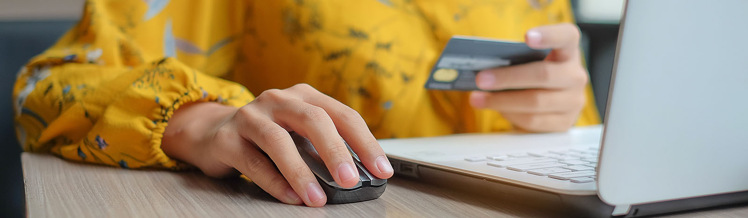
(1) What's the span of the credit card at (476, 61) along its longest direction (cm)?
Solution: 8.0 centimeters or so.
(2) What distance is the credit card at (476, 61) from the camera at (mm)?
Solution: 433 millimeters.
